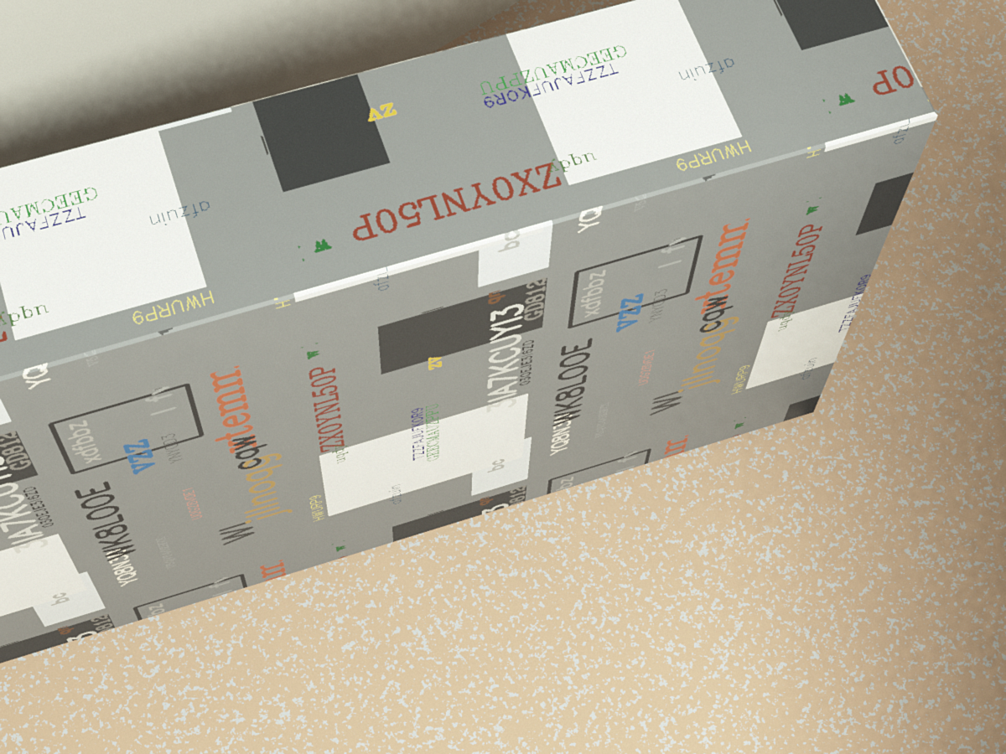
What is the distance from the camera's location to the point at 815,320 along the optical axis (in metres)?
0.550

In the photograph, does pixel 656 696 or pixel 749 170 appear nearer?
pixel 749 170

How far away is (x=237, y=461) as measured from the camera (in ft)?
1.648

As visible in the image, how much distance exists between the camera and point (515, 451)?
562 mm

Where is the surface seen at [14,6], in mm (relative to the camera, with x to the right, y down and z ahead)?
(-135, -103, 518)

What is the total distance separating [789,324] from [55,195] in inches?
8.58

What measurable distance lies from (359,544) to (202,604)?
0.052 meters

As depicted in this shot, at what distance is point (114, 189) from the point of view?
0.445 m

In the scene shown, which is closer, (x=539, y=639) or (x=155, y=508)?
(x=155, y=508)

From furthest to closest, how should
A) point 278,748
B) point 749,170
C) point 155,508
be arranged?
point 278,748
point 155,508
point 749,170

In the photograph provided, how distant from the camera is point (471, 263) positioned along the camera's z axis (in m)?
0.449

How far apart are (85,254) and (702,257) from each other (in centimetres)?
15.8

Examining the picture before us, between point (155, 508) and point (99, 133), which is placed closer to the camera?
point (155, 508)

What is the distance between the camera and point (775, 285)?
1.702ft

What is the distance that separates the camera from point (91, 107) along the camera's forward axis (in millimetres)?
576

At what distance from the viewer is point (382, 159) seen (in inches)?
17.75

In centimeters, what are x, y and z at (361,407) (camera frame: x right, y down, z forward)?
(-3.8, 0.8, 49.9)

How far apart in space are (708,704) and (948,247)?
0.187 metres

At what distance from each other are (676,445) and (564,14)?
18.1 cm

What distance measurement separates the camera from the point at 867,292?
0.640 meters

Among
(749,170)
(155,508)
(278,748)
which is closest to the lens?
(749,170)

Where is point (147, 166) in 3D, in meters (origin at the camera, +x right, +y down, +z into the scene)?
(-0.085, -0.051, 0.448)

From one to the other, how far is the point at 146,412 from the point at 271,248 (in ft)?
0.182
